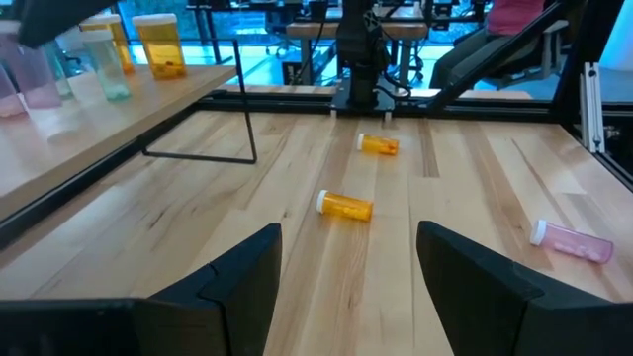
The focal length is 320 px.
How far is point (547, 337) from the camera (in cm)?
5.3
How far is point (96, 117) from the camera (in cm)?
27.9
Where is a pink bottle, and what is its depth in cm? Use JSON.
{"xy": [572, 242], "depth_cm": 31.2}
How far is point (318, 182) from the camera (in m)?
0.446
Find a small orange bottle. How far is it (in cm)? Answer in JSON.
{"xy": [334, 204], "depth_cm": 37.5}
